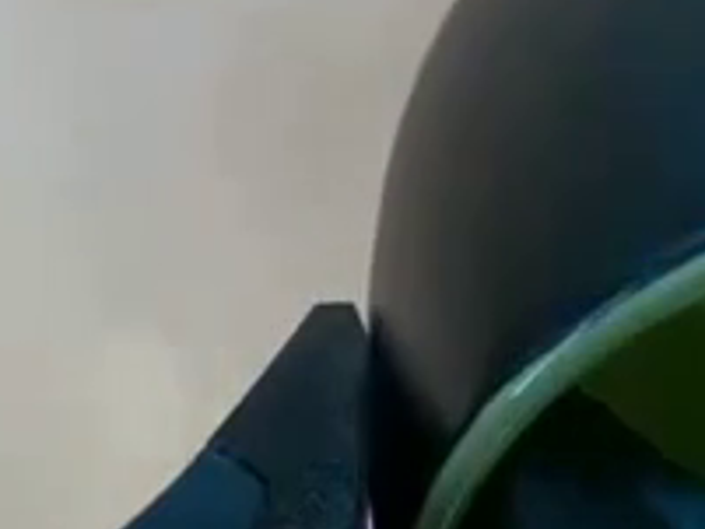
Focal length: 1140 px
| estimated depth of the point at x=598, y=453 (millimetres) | 76 |
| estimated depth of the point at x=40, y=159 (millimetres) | 259 |
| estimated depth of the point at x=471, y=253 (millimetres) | 86 |
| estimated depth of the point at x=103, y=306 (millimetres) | 266 |
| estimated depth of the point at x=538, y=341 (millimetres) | 75 |
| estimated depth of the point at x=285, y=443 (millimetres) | 76 |
